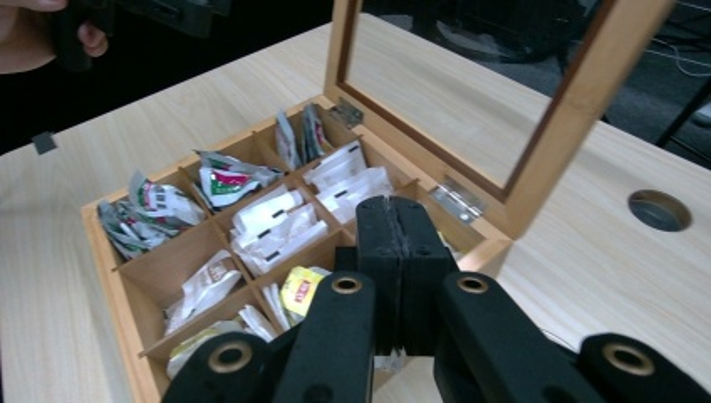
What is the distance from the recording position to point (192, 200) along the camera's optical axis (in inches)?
12.10

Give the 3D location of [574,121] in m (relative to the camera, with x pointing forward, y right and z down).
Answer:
(0.189, 0.115, -0.041)

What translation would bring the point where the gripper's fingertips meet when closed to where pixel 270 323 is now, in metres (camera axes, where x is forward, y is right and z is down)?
(0.102, -0.058, 0.065)

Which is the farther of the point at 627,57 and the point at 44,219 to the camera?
the point at 44,219

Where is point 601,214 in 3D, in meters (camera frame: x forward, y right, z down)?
(0.334, 0.227, 0.012)

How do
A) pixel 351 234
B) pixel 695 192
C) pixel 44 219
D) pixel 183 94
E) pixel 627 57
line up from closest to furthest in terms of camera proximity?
1. pixel 627 57
2. pixel 351 234
3. pixel 695 192
4. pixel 44 219
5. pixel 183 94

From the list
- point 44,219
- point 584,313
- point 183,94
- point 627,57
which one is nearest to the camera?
point 627,57

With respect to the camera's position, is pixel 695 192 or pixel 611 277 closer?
pixel 611 277

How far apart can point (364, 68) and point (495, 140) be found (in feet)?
0.449

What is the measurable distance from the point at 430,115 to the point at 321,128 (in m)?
0.117

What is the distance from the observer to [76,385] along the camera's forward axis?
26.9 centimetres

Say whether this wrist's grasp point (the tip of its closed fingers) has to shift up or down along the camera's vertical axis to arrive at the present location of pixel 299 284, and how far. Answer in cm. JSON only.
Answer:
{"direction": "down", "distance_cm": 4.7}

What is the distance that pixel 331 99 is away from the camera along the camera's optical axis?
35.3cm

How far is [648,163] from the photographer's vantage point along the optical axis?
0.370m

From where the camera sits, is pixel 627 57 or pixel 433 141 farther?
pixel 433 141

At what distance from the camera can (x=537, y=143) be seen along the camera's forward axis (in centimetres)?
20.9

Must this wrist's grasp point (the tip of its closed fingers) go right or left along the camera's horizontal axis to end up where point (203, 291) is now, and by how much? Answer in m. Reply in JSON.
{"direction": "left", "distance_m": 0.110}

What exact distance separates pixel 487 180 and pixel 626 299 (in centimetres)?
15.4

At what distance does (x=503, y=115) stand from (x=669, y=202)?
0.793ft

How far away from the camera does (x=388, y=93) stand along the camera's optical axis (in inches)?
11.86

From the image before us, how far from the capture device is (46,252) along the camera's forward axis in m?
0.353

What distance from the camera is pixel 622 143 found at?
392 mm

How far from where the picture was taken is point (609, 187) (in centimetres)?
35.3

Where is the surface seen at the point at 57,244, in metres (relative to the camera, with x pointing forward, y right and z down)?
(0.358, -0.294, 0.043)

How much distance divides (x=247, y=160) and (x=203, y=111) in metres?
0.201

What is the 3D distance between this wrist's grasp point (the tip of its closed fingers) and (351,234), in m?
0.140

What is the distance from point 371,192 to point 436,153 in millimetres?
60
